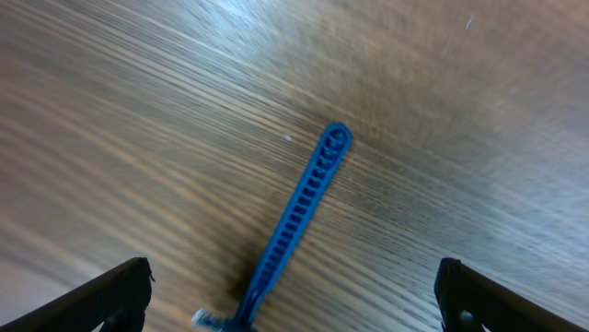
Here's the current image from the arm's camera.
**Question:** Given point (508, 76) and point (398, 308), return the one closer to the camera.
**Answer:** point (508, 76)

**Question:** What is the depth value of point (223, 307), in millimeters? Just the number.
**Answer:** 153

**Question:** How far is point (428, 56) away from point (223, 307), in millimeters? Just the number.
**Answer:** 150

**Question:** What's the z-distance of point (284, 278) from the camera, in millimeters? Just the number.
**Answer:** 146

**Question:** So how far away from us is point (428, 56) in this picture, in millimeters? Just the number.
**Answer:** 113

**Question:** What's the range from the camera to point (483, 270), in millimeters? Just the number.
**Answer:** 137

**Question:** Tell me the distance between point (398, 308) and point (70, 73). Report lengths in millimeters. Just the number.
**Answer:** 183

